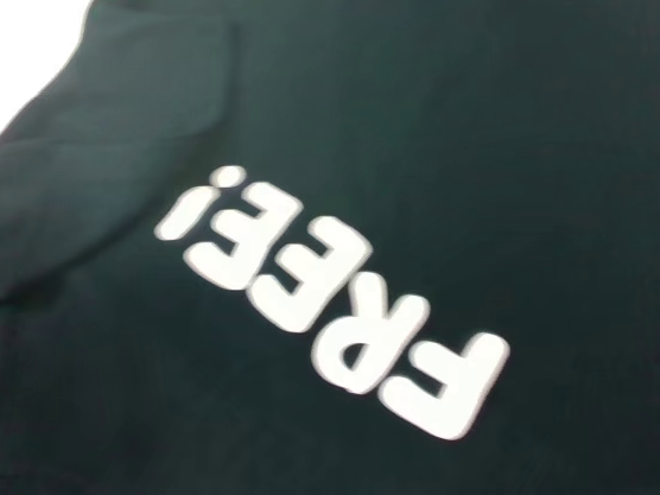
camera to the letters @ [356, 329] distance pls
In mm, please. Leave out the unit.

306

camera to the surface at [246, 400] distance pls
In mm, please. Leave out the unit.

305

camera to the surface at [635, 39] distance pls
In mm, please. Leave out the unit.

331

